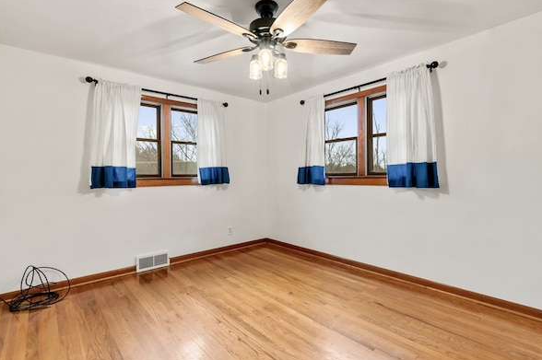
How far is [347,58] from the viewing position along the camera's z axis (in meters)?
3.19

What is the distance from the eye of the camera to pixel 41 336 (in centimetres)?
215

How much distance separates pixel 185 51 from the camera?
2.94 metres

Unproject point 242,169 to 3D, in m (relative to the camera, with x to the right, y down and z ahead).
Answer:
(-0.47, -0.17, 4.72)

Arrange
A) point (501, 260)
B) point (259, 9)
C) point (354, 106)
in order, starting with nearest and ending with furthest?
1. point (259, 9)
2. point (501, 260)
3. point (354, 106)

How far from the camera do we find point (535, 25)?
2.34m

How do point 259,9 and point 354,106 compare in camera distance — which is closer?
point 259,9

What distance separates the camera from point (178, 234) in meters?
3.97

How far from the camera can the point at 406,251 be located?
318cm

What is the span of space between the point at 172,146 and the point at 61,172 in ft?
4.38

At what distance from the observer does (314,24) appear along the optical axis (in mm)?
2428

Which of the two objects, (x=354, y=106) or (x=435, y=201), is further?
(x=354, y=106)

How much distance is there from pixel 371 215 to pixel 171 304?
2456 mm

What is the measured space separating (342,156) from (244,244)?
84.9 inches

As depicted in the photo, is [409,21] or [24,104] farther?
[24,104]

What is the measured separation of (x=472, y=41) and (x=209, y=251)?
13.4 ft

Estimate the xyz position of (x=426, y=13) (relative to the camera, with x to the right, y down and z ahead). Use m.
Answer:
(1.27, -1.37, 2.30)

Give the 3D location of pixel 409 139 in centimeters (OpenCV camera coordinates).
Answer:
(148, -43, 300)

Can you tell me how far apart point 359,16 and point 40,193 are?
3.56 m

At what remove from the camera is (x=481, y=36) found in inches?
103

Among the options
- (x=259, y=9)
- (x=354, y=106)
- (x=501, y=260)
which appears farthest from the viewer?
(x=354, y=106)

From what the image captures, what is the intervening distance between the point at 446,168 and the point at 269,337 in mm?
2346

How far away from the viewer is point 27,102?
2897mm
